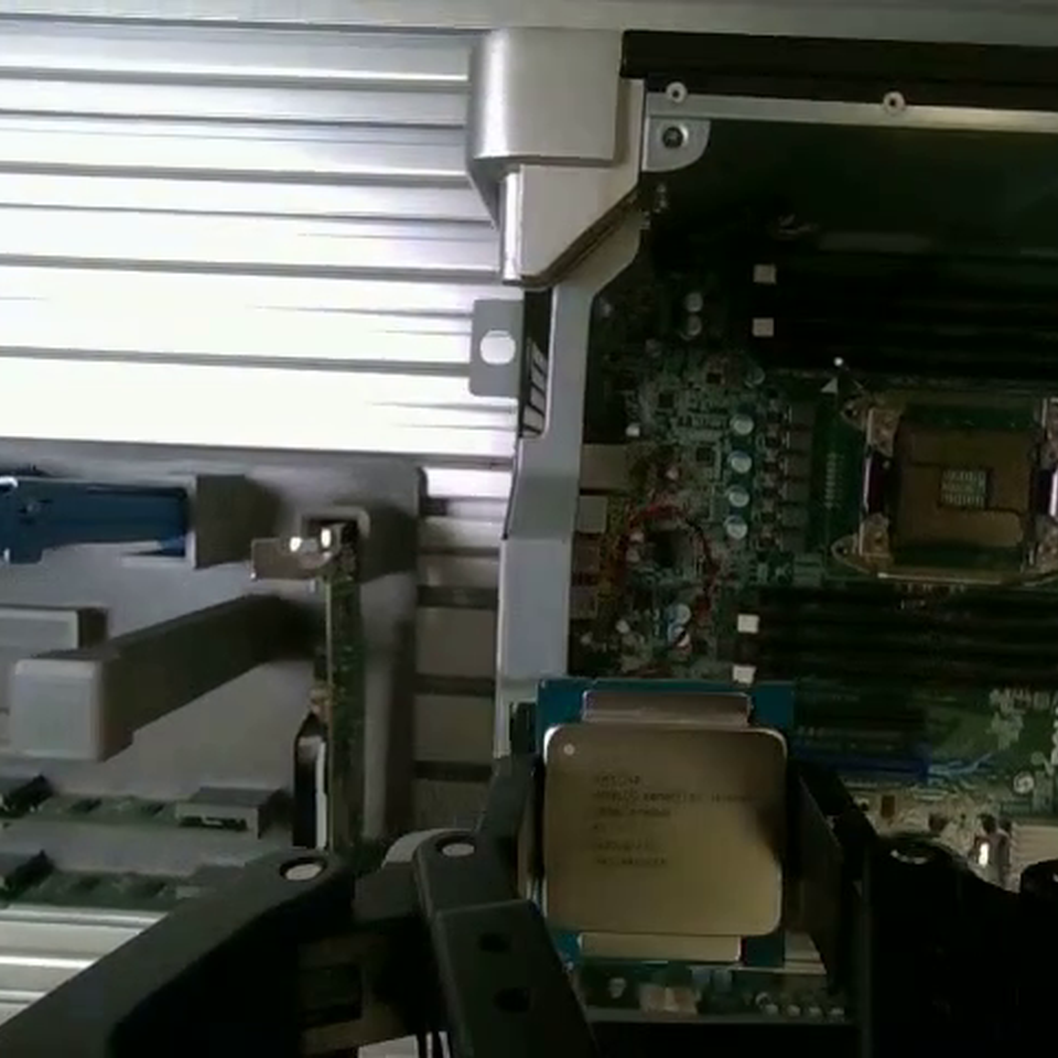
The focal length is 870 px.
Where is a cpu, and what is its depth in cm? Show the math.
Pixel: (662, 829)
Edge pixels: (660, 963), (666, 683)
Apparent size = √((666 - 660)² + (963 - 683)²) = 280 px
Actual size ≈ 4.4 cm
Depth = focal length × actual size / apparent size = 870 × 4.4 / 280 = 13.7 cm
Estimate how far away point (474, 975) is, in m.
0.076
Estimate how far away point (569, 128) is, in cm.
20.3
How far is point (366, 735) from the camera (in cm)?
38.4
